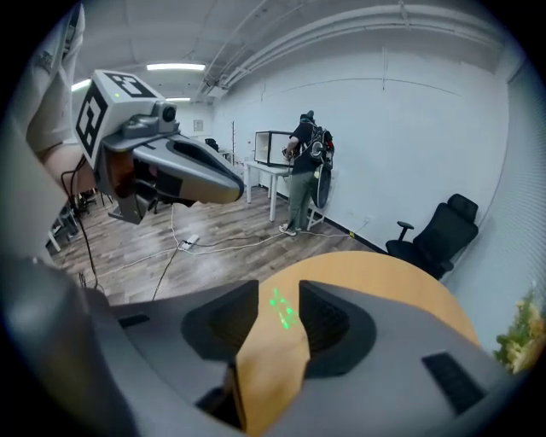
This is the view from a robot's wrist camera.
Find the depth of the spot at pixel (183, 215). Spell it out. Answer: one hundred eighty-five centimetres
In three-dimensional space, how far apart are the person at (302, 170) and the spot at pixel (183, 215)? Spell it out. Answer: one hundred ninety-five centimetres
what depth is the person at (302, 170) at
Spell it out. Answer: one hundred twenty-eight centimetres
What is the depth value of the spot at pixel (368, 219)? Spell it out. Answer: one hundred fifty-four centimetres
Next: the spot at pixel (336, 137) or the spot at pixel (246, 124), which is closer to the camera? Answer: the spot at pixel (336, 137)
